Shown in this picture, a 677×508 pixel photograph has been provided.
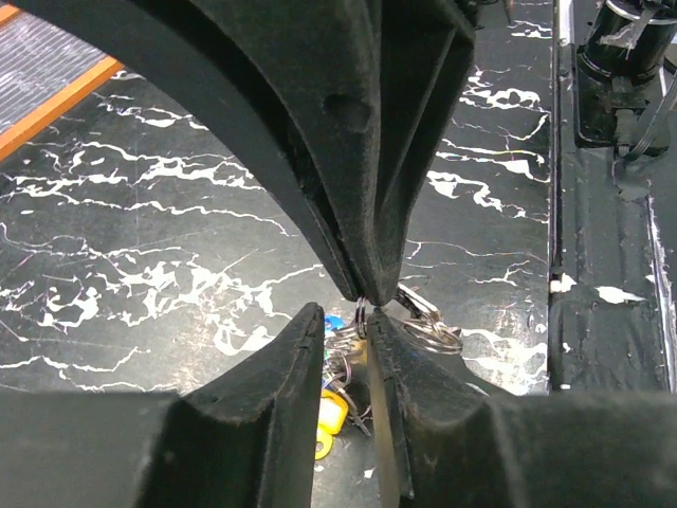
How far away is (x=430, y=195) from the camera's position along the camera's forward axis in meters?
0.353

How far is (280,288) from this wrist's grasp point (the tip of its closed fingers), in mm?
180

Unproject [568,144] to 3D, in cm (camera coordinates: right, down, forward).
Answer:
(18.8, -9.0, 36.8)

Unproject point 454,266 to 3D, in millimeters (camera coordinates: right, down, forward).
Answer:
(82, 9, 321)

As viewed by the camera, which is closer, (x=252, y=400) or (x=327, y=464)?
(x=252, y=400)

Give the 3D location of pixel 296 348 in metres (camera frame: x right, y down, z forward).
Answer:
(-0.009, 0.021, 0.102)

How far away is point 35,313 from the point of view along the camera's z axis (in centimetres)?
33.2

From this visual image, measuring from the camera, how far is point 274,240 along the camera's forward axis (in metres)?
0.345

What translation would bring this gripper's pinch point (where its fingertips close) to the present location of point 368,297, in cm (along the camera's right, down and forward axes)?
(0.8, -0.6, -1.1)

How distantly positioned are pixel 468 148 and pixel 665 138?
154 millimetres

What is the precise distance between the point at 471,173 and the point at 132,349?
28.1 centimetres

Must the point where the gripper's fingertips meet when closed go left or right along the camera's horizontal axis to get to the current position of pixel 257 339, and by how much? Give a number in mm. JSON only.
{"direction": "left", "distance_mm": 56}

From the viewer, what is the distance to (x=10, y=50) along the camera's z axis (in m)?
0.484

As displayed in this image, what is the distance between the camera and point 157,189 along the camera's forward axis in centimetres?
38.0

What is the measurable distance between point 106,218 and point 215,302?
4.96 inches

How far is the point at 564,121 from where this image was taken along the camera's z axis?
379 mm

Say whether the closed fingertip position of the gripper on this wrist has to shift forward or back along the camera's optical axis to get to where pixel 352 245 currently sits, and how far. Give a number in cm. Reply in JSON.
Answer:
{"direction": "back", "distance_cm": 3.4}

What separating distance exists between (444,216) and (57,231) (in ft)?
1.000

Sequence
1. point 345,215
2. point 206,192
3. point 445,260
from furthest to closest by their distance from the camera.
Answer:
point 206,192 > point 445,260 > point 345,215

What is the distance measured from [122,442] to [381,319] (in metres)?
0.098

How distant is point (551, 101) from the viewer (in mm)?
391

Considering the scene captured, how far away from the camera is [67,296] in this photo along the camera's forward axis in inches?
13.26

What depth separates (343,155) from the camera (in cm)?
8.9

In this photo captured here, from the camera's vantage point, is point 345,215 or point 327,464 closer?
point 345,215

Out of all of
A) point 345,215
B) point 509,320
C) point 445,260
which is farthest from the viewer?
point 445,260

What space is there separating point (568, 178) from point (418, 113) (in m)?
0.291

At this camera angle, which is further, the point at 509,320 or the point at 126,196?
the point at 126,196
